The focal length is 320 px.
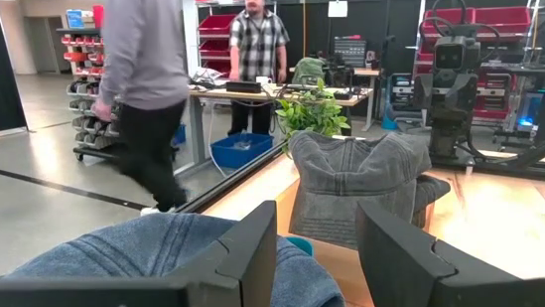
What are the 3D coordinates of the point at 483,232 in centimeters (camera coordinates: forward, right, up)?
(44.6, 30.8, -11.5)

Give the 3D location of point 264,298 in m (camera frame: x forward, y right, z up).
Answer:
(0.081, -0.002, -0.037)

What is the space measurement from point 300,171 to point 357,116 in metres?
3.968

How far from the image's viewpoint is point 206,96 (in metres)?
2.424

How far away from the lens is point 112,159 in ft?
10.840

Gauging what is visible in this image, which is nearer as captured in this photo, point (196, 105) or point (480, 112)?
point (196, 105)

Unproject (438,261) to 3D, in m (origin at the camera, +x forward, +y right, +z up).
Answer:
(0.062, 0.033, -0.022)

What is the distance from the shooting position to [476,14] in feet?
11.585

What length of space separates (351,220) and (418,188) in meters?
0.106

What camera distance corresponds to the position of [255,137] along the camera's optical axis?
317.1cm

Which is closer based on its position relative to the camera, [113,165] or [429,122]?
[429,122]

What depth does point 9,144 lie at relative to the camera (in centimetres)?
401.1

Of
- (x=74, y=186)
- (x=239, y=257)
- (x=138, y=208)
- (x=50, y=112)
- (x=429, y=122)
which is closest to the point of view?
(x=239, y=257)

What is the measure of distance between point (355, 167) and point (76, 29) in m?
3.328

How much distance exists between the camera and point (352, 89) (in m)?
2.237

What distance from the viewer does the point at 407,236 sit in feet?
0.245

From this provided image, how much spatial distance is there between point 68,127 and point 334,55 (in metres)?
3.907

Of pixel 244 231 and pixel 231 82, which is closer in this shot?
pixel 244 231

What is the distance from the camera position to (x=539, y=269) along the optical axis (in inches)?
14.48

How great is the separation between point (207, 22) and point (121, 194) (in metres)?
3.358

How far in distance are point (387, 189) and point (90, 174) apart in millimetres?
3304

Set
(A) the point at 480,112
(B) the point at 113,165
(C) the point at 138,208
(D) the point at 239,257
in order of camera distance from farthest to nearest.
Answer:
(A) the point at 480,112 > (B) the point at 113,165 > (C) the point at 138,208 > (D) the point at 239,257

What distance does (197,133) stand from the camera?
313.9cm
